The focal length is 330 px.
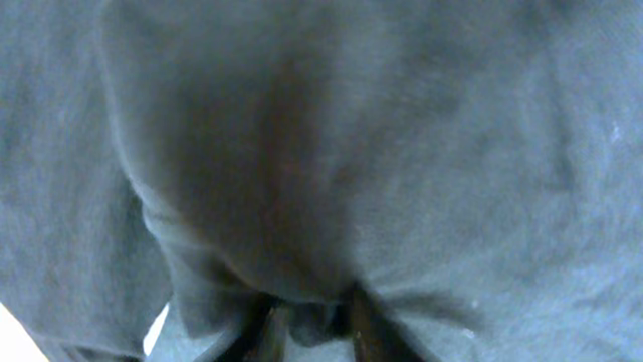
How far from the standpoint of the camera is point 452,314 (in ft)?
0.35

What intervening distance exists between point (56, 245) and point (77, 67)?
0.169 ft

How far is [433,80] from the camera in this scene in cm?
7.7

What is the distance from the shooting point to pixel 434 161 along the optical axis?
8.4 centimetres

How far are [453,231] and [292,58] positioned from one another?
0.06 metres

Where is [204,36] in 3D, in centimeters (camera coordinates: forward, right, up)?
(7.1, -2.5, 3.1)

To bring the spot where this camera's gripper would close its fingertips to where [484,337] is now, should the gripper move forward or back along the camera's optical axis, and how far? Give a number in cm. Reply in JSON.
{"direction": "forward", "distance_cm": 2.1}

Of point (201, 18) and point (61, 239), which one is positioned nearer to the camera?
point (201, 18)

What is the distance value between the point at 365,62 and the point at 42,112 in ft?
0.27

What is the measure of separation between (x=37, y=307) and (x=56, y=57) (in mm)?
77

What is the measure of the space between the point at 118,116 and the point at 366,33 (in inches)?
2.45

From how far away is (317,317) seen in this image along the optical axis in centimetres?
9.9

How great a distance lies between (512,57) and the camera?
0.248 ft

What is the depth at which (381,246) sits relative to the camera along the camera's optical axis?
0.293ft

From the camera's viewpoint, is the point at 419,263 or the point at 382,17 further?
the point at 419,263

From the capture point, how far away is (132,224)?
3.57 inches

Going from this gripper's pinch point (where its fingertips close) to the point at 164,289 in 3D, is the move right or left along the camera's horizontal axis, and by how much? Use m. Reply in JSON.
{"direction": "left", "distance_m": 0.047}

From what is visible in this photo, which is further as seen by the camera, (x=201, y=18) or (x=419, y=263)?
(x=419, y=263)

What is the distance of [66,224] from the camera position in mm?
91

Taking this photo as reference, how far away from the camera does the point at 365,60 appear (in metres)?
0.07

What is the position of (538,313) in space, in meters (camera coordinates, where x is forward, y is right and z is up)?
(0.109, 0.074, -0.045)

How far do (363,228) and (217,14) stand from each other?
62mm

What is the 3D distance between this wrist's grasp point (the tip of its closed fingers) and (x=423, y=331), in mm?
42

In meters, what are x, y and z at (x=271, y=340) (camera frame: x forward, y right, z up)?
(0.062, -0.009, -0.031)

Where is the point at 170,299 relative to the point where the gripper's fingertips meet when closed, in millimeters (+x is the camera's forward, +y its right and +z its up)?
(5, -46, -2)
